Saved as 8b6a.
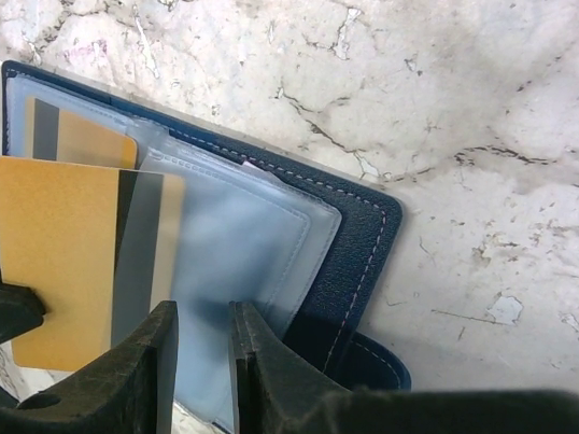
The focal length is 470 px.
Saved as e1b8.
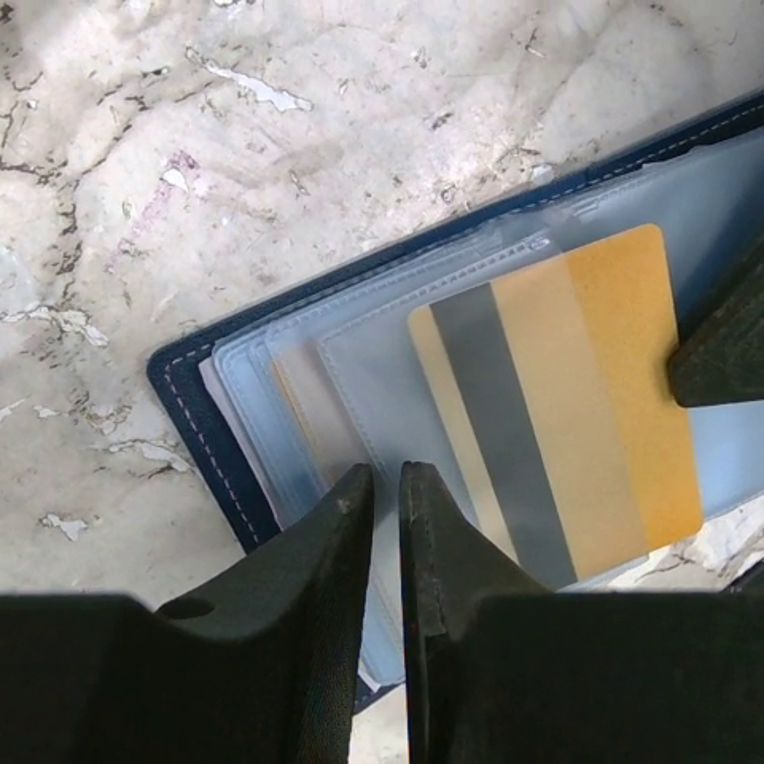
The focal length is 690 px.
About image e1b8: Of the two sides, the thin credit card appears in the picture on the right.
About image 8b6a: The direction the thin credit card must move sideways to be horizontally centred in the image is right.
